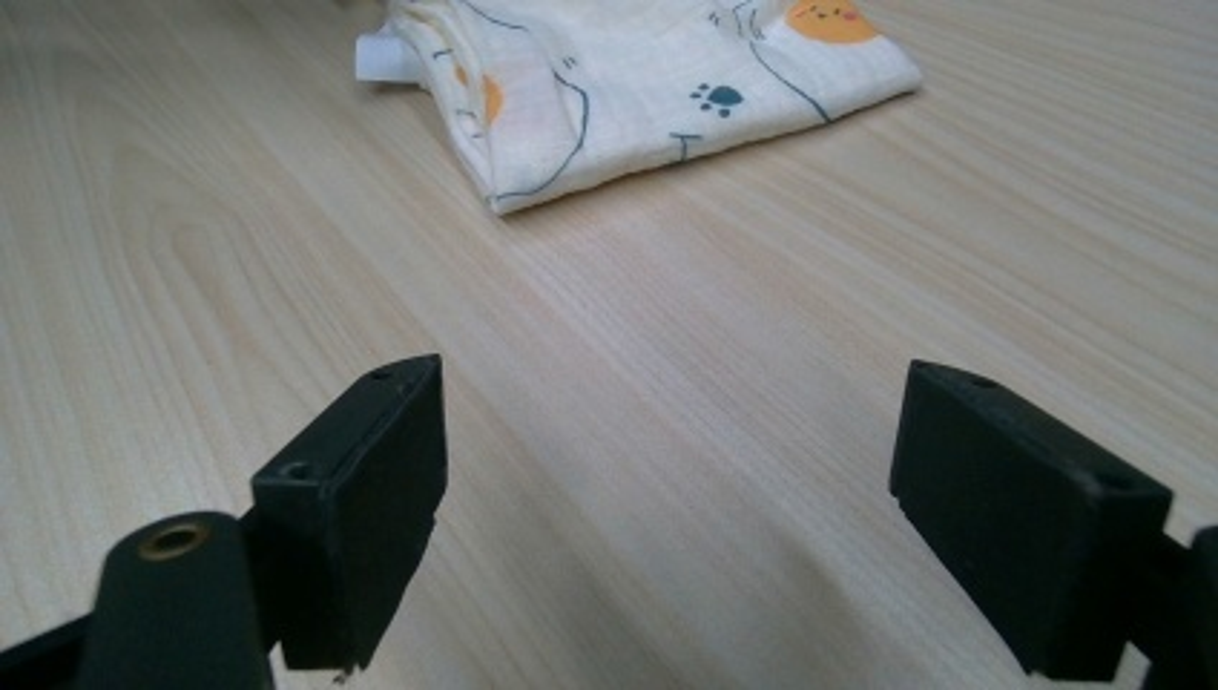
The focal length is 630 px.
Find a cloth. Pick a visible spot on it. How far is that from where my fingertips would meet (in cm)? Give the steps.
Where the fingertips would meet: at (657, 381), depth ≈ 11.2 cm
Cloth: at (590, 90), depth ≈ 18.7 cm
Ahead = object depth − fingertip depth = 18.7 − 11.2 = 7.5 cm
Right of the fingertips ≈ -1.4 cm
Down from the fingertips ≈ -8.3 cm
Total distance = √(ahead² + right² + down²) = √(7.5² + (-1.4)² + (-8.3)²) = 11.3 cm
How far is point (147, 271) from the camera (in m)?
0.18
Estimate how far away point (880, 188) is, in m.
0.18
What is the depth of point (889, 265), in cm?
16.2
